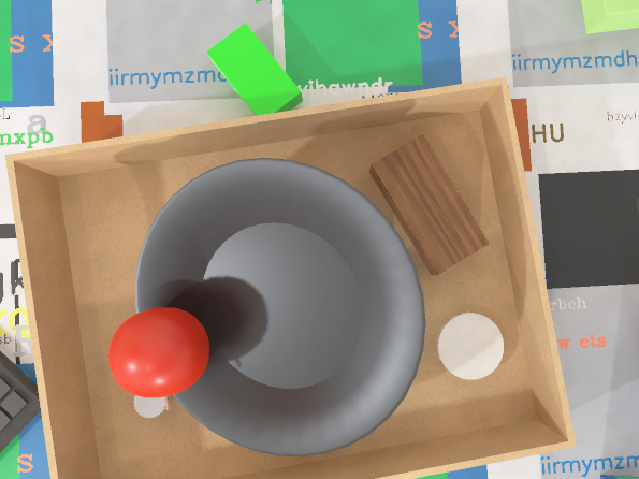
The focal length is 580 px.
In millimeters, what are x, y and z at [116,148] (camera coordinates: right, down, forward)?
(-162, -73, 479)

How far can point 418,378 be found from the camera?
519 millimetres

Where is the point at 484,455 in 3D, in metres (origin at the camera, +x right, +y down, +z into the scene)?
(0.130, 0.170, 0.446)

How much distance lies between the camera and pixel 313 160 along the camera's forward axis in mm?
535

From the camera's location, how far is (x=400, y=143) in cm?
53.3

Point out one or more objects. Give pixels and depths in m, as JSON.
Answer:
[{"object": "plate", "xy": [287, 304], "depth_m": 0.455}, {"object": "block", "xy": [427, 205], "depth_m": 0.493}, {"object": "cap", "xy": [469, 346], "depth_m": 0.507}]

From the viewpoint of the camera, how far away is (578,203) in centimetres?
52.8

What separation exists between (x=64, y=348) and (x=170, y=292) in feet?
0.34

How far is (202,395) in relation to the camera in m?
0.48

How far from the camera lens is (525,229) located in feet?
1.51

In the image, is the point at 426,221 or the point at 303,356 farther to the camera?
the point at 426,221

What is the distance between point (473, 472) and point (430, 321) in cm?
14.1

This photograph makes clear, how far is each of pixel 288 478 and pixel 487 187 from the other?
1.014ft

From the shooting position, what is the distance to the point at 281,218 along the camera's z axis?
442mm

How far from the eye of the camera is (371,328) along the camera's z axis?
43.4cm

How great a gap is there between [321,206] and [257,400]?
0.17 metres
